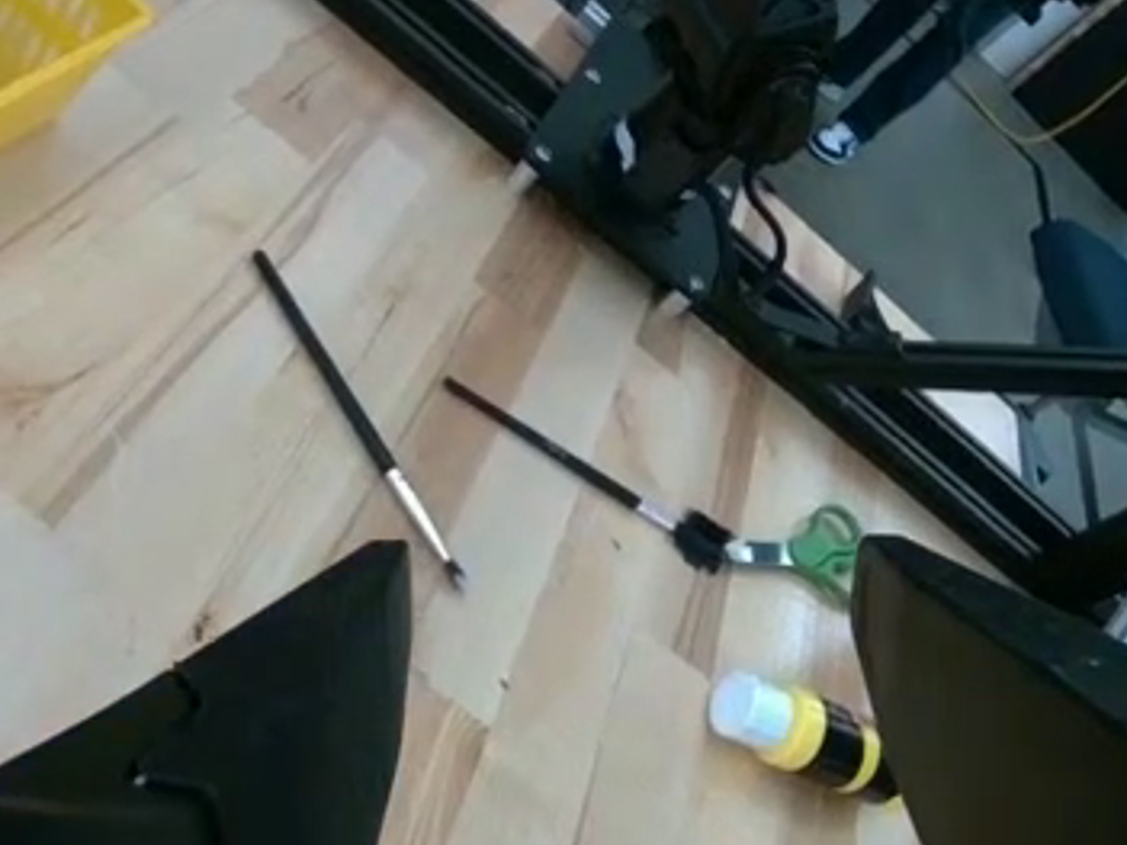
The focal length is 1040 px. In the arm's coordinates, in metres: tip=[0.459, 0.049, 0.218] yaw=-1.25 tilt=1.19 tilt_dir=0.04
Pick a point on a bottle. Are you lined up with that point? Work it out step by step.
Bottle: at (801, 734)
Spot straight below the gripper: below the picture
Error right in the picture ≈ 0.242 m
Error up in the picture ≈ 0.128 m
Picture right, in the arm's axes = (cos(yaw), sin(yaw)) = (cos(-1.25), sin(-1.25)) = (0.315, -0.949)
Picture up, in the arm's axes = (-sin(yaw), cos(yaw)) = (0.949, 0.315)
Move = error right × picture right + error up × picture up = 0.242 × (0.315, -0.949) + 0.128 × (0.949, 0.315) = (0.198, -0.189) m
New position = tip + move = (0.459, 0.049) + (0.198, -0.189) = (0.657, -0.140) m
Length of the move = √(0.198² + (-0.189)²) = 0.274 m
Lined up (within 0.02 m)? 0.274 ≥ 0.02, so no
